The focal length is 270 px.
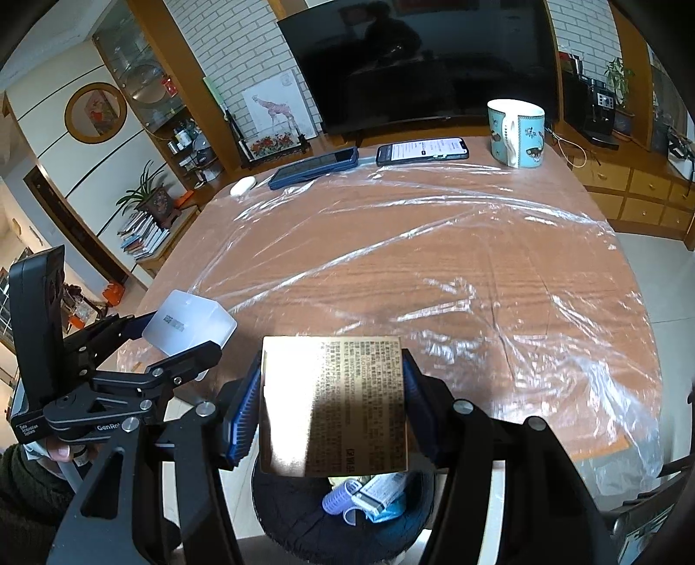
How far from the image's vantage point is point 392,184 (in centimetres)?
33.0

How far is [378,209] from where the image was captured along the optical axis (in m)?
0.31

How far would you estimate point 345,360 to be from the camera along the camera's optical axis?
0.10 meters

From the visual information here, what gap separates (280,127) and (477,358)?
1.59 meters

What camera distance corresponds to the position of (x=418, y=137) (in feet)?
3.50

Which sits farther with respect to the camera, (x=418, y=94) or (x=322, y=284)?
(x=418, y=94)

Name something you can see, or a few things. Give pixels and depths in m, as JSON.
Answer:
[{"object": "black-lined bin", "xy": [304, 522], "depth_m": 0.284}]

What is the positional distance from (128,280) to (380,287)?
11.185ft

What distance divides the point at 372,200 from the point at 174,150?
6.836ft

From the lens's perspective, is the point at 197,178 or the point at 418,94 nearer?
the point at 418,94

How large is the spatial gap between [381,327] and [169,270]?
0.40m

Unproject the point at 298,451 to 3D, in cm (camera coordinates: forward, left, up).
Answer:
(8.6, 1.3, -5.9)

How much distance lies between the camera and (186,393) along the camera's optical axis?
23.7 centimetres

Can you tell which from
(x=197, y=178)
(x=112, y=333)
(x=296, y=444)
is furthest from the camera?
(x=197, y=178)

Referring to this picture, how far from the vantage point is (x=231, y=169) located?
1671 mm

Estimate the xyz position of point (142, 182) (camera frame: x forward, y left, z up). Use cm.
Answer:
(140.1, 134.4, 77.0)

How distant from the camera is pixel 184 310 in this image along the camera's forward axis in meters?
0.18

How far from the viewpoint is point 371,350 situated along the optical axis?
10.4 cm
